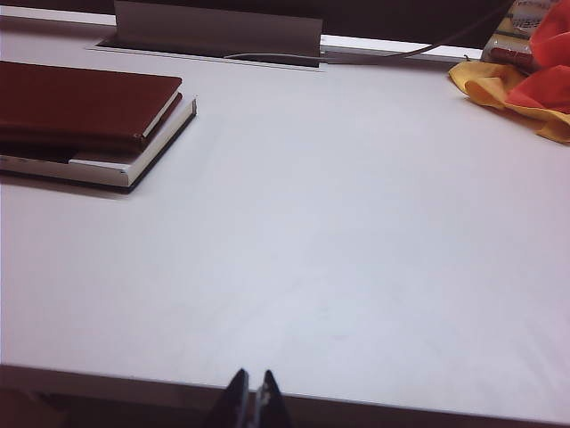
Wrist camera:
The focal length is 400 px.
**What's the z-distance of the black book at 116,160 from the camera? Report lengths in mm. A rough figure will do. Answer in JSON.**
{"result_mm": 349}

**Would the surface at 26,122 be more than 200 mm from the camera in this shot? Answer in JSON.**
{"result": true}

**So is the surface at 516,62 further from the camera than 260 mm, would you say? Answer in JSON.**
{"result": true}

